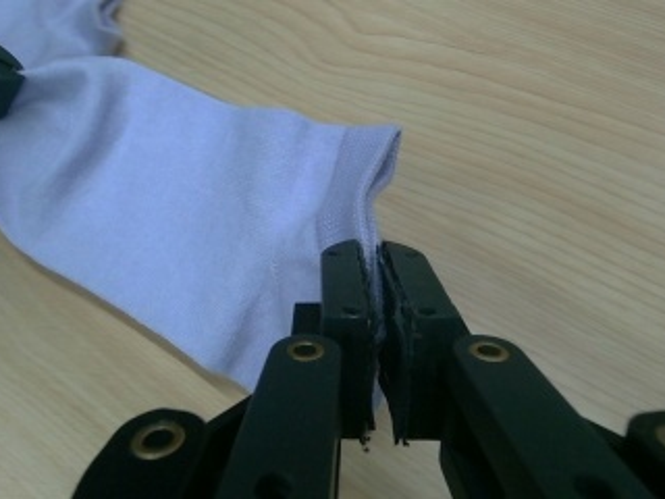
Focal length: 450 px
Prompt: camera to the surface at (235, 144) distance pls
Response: ~17.0 cm.

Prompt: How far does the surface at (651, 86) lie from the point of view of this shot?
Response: ~18.7 cm.

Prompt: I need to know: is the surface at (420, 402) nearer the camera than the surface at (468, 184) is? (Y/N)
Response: Y.

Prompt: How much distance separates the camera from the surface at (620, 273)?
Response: ~15.5 cm.

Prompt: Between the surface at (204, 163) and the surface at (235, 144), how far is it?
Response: ~1.4 cm.

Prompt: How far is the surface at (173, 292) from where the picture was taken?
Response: ~15.3 cm.

